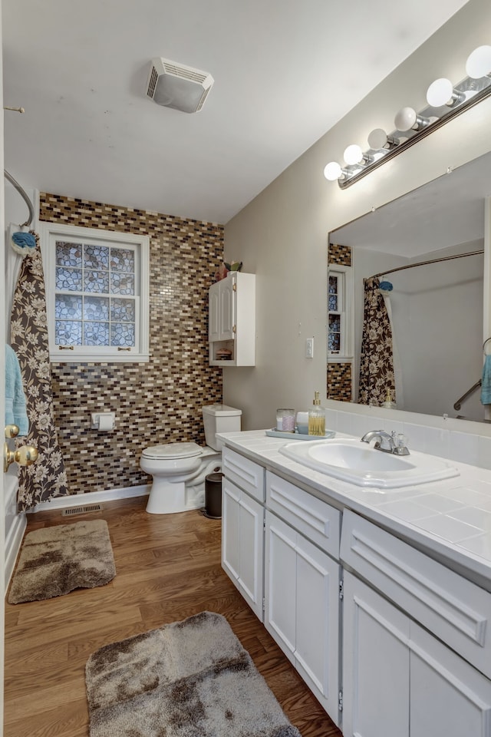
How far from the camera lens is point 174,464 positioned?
2.93 m

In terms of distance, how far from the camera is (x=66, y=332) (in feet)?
10.4

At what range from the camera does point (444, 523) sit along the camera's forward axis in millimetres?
890

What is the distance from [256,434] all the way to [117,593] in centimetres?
109

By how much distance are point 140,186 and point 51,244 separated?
34.8 inches

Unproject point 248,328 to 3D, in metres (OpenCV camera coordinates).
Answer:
(0.03, -0.32, 3.04)

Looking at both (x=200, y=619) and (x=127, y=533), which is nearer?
(x=200, y=619)

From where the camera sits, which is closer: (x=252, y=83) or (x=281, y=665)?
(x=281, y=665)

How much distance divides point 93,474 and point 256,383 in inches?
61.8

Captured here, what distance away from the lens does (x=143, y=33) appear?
1552 millimetres

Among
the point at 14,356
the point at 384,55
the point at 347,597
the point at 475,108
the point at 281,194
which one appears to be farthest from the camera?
the point at 281,194

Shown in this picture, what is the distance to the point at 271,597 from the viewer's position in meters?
1.54

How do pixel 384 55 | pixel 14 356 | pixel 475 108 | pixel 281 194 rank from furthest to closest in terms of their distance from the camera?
pixel 281 194 → pixel 14 356 → pixel 384 55 → pixel 475 108

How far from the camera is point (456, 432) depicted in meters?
1.46

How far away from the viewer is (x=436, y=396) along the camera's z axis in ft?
5.06

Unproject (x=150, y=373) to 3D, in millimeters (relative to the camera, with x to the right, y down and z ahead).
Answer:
(-842, 44, 3420)

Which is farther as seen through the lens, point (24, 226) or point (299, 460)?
point (24, 226)

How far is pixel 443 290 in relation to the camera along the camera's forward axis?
1.51 meters

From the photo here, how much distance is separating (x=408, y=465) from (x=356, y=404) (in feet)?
2.01

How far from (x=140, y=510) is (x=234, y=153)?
2.68 meters

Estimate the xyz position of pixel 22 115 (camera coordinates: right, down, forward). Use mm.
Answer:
(-1193, -1353, 2061)

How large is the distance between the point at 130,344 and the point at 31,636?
7.20 feet

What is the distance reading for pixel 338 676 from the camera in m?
1.14
